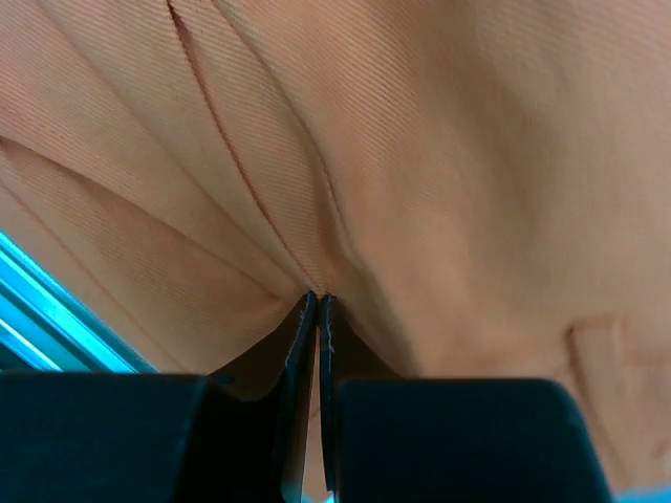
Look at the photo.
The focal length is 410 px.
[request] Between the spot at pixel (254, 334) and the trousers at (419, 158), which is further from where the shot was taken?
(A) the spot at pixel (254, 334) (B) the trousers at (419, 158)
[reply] A
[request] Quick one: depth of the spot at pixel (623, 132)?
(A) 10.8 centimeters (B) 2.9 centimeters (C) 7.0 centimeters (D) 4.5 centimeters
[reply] A
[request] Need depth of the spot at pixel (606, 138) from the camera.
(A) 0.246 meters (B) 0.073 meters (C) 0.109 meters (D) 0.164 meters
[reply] C
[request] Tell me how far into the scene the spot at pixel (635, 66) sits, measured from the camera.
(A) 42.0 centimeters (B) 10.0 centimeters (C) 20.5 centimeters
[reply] B
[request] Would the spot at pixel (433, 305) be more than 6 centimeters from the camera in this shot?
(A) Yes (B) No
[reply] A
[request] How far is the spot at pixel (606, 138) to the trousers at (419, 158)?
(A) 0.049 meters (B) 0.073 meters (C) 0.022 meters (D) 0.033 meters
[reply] A
